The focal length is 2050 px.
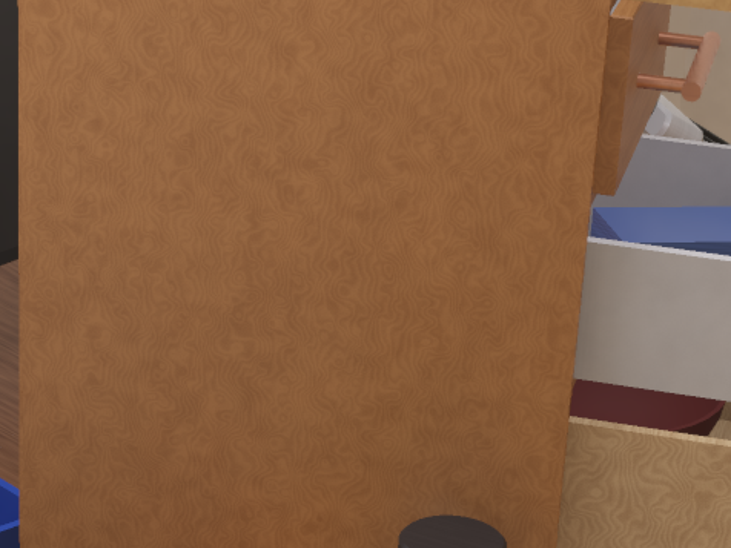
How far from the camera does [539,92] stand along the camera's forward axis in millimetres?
1052

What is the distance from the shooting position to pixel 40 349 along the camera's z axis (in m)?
1.174

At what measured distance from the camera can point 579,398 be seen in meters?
1.302

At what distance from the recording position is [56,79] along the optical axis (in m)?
1.116

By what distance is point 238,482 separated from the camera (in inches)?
46.12

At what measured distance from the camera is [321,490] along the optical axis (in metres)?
1.160

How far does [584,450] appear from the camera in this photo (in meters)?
1.125

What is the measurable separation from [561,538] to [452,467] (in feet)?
0.245

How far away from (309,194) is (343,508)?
18.6cm

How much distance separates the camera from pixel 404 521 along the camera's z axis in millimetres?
1154

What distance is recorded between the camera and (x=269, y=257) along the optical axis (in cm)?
112.0

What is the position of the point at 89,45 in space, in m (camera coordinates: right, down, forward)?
(-0.147, -0.122, 1.104)

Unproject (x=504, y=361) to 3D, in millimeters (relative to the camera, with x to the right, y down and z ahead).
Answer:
(75, 47, 1106)

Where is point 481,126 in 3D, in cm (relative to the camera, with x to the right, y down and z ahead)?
(6.0, -7.7, 106.5)

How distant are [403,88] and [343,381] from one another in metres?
0.172
